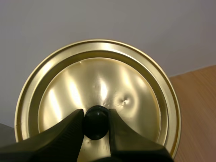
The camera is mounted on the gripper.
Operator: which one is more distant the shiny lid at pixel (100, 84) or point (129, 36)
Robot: Point (129, 36)
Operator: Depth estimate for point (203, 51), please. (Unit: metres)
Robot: Approx. 0.372 m
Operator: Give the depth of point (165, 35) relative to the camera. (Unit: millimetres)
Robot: Approx. 298 mm
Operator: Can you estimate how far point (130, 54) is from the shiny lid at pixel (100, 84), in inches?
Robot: Approx. 1.8 in
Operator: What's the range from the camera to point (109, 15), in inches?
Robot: Approx. 9.3 in
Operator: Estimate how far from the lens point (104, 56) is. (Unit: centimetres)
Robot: Approx. 14.8 cm
